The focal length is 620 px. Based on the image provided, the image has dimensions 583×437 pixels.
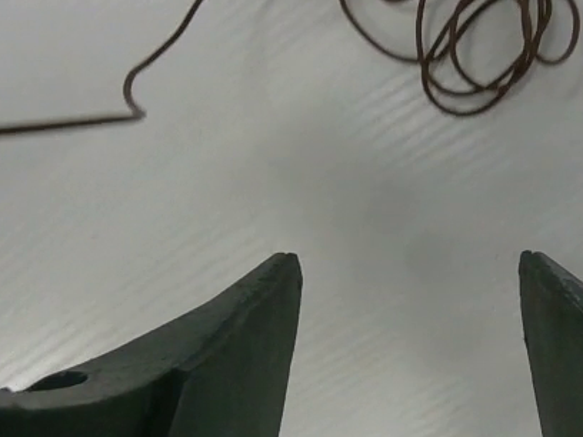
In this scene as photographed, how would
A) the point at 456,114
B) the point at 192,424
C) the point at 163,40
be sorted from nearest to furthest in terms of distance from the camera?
the point at 192,424 → the point at 456,114 → the point at 163,40

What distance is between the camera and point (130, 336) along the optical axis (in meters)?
0.230

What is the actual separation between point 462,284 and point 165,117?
0.116 metres

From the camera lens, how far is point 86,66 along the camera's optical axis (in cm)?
23.3

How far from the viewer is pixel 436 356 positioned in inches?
7.55

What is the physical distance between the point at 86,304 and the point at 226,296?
135 mm

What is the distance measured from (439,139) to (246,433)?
0.115 m

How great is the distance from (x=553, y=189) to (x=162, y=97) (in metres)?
0.135

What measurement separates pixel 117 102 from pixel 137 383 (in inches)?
6.64

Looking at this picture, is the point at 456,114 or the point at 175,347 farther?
the point at 456,114

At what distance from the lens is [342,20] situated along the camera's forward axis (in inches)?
7.83

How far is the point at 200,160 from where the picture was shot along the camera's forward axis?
0.717ft

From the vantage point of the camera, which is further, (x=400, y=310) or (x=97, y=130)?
(x=97, y=130)

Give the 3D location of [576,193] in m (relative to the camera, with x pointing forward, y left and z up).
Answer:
(0.174, -0.086, 0.007)

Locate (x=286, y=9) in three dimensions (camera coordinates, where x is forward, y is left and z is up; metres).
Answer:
(0.206, 0.001, 0.069)

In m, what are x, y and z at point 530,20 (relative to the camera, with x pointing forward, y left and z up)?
(0.177, -0.073, 0.061)

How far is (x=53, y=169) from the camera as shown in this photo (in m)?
0.239

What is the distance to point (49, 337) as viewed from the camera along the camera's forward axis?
242 mm

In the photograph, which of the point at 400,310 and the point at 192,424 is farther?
the point at 400,310

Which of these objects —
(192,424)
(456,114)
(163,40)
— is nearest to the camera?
(192,424)

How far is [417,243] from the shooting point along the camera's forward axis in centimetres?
19.2

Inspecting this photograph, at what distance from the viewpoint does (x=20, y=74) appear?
243mm

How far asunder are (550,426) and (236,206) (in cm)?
13.0
